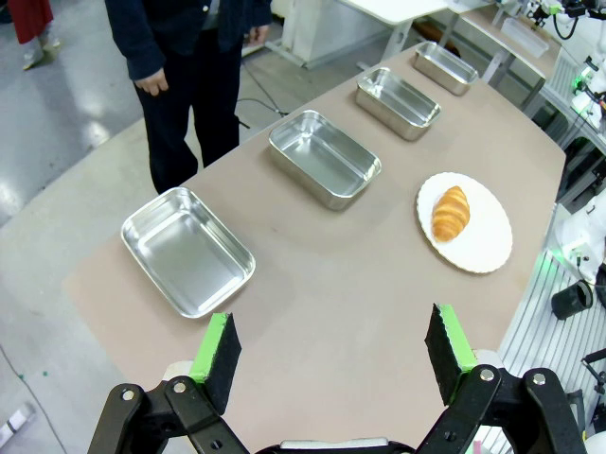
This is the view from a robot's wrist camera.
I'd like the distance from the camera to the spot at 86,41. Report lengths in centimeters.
205 centimeters
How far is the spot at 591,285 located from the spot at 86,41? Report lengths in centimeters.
338 centimeters
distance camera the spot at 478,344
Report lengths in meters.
0.51 meters
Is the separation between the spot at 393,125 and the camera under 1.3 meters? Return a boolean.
true
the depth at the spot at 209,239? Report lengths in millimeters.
514 millimeters
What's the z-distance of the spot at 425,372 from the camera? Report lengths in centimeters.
48 centimeters
